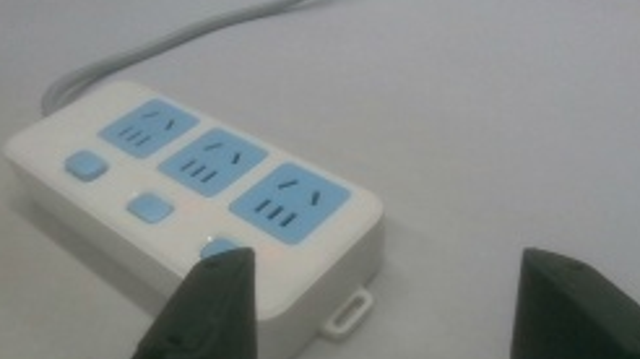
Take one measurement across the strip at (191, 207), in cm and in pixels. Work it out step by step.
Real size ≈ 7.4 cm
Edge pixels: (144, 280), (241, 132)
Size in the image = sqrt((241 - 144)^2 + (280 - 132)^2) = 177 px
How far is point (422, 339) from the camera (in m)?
0.203
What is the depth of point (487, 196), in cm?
25.1
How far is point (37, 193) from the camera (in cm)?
24.6
